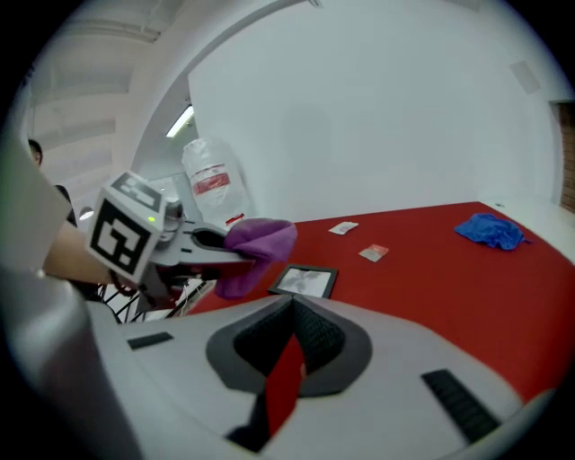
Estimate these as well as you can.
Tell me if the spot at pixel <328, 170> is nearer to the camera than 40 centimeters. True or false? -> false
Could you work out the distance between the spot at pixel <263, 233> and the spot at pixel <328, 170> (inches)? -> 21.7 inches
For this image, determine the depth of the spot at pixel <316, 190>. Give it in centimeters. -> 66.4 centimeters
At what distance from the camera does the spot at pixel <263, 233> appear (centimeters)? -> 18.6 centimeters
